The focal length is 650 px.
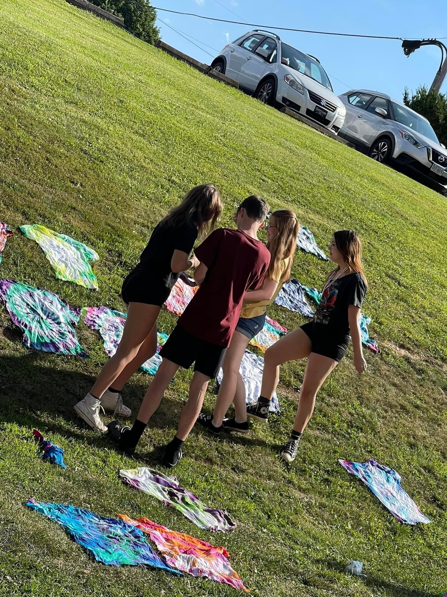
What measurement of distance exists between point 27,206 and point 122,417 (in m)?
2.55

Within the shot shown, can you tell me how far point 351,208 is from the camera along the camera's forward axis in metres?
11.0

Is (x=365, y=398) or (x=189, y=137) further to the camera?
(x=189, y=137)

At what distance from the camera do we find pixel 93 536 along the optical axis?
312cm

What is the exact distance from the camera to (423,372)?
25.2 ft

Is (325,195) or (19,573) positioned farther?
(325,195)

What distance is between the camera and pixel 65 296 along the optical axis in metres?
5.33

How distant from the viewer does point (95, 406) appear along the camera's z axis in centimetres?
411

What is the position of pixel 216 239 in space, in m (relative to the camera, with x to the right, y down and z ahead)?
(-0.04, -0.35, 3.89)

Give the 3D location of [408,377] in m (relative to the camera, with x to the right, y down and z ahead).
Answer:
(2.11, 0.90, 7.45)

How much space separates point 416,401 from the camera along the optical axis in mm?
7070

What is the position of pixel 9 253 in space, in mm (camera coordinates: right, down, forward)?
(-1758, -371, 5352)

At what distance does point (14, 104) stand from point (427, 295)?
6206 mm

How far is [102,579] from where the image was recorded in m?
2.90

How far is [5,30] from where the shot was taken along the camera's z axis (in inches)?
403

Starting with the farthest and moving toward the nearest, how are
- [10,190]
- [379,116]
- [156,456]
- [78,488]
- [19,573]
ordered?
[379,116]
[10,190]
[156,456]
[78,488]
[19,573]

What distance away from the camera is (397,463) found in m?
5.91

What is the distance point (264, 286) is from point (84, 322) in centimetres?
153

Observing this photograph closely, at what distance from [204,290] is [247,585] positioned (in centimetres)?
168

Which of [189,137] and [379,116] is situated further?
[379,116]

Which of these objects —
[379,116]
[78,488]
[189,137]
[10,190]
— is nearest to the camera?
[78,488]

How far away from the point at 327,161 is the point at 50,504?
10.9 m

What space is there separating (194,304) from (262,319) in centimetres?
112
